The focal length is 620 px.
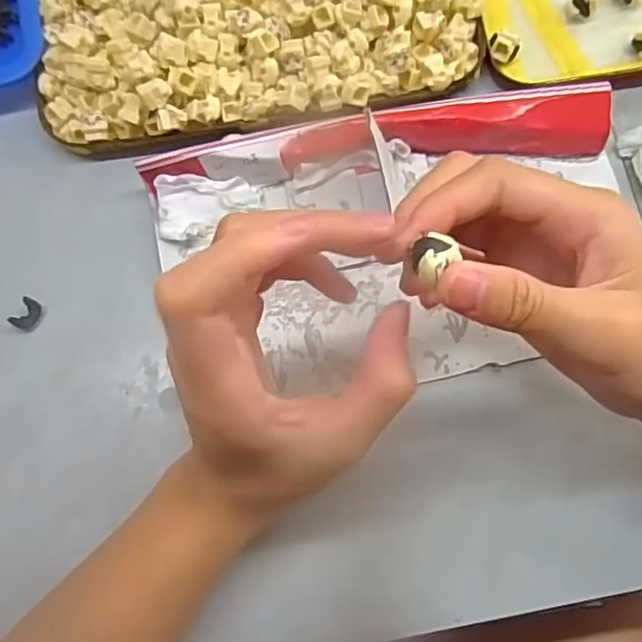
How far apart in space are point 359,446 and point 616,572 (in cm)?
16.0

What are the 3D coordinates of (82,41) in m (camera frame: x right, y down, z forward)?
(-0.121, -0.142, 0.320)

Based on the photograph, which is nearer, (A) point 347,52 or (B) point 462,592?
(B) point 462,592

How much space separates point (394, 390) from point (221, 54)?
0.714 ft

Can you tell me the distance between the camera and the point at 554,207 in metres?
0.20

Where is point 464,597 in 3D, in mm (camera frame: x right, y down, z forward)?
(66, 126, 276)

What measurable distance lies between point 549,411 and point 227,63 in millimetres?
242

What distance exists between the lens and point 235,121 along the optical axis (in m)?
0.33

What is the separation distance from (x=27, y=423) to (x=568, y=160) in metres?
0.31

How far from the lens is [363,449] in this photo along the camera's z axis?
0.21 metres

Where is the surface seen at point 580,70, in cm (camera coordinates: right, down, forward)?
(14.2, -13.6, 33.3)

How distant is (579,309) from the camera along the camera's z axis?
0.19m

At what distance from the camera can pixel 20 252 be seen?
1.076 feet

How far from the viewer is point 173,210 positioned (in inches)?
12.52

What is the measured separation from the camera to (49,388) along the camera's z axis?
310 mm

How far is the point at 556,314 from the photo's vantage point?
190mm

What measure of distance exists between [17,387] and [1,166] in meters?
0.12

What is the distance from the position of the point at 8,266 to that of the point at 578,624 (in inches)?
16.63

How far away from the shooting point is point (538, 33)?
34.2 centimetres
